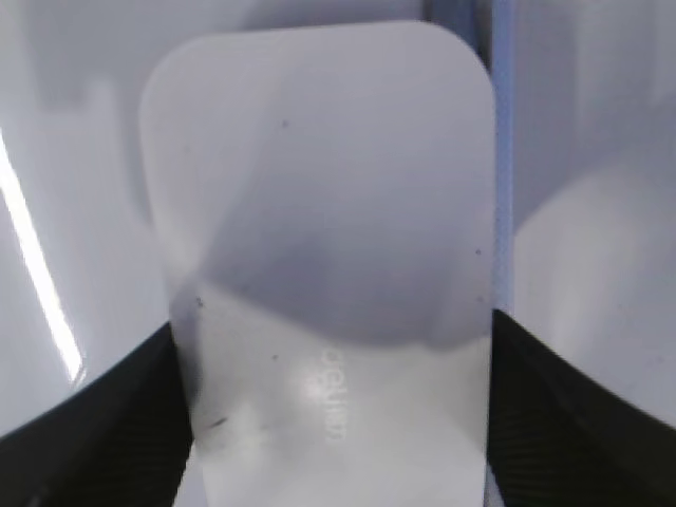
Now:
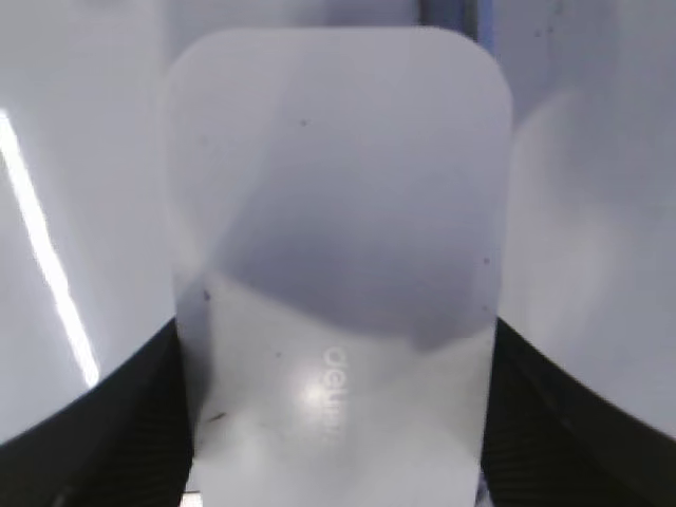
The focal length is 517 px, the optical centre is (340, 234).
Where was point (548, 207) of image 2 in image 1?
[566, 180]
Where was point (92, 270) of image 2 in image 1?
[16, 256]
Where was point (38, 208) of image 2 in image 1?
out of view
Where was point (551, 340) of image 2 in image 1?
[567, 341]
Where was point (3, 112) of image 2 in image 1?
out of view
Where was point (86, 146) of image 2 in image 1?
[2, 100]
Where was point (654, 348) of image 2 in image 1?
out of view
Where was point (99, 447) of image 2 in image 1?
on the gripper
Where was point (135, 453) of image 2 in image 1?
on the gripper
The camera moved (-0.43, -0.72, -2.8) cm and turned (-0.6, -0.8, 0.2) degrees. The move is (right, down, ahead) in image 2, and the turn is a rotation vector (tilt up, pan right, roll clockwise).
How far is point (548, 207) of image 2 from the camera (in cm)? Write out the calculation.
Same point in image 1: (566, 180)
Lens distortion: small
Without the rotation = (566, 180) rotated by (0.6, 0.8, -0.2) degrees = (575, 173)
Shift in y = 173 - 207 = -34 px
Pixels from centre = 173 - 234 = -61 px
Depth = (focal length * move down - pixels from centre * move ahead) / shift = (517 * (-0.72) - (-61) * (-2.8)) / (-34) = (-372.24 - 170.8) / (-34) = -543.04 / (-34) = 16.0 cm
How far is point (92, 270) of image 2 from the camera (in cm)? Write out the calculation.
Same point in image 1: (16, 256)
Lens distortion: small
Without the rotation = (16, 256) rotated by (0.6, 0.8, -0.2) degrees = (26, 252)
Shift in x = 26 - 92 = -66 px
Pixels from centre = 26 - 340 = -314 px
Depth = (focal length * move right - pixels from centre * move ahead) / shift = (517 * (-0.43) - (-314) * (-2.8)) / (-66) = (-222.31 - 879.2) / (-66) = -1101.51 / (-66) = 16.7 cm
